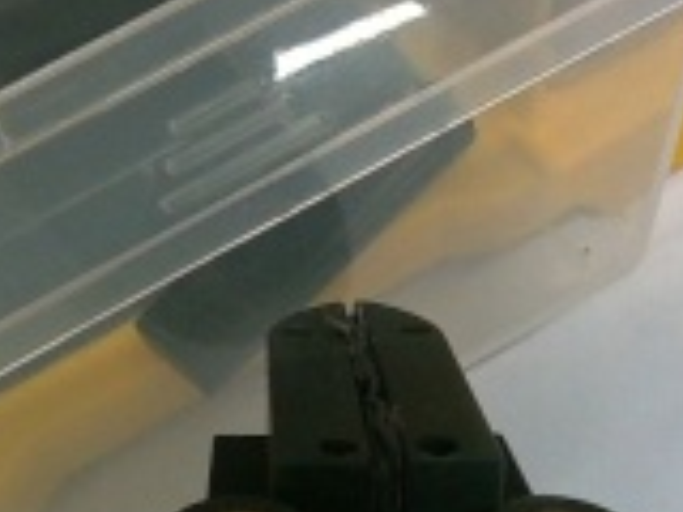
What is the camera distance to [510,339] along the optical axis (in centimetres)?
16.5

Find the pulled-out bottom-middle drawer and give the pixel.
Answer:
[61,202]

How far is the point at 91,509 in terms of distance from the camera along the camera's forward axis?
0.145m

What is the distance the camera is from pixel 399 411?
0.085 metres

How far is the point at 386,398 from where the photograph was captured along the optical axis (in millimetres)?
89

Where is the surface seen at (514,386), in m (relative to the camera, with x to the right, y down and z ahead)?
(0.029, 0.022, 0.159)

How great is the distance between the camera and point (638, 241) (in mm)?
165

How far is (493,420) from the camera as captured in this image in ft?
0.515

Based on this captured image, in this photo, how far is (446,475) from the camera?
7.7cm

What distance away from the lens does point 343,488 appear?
7.7 cm

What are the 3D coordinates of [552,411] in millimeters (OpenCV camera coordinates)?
(35, 26, 156)
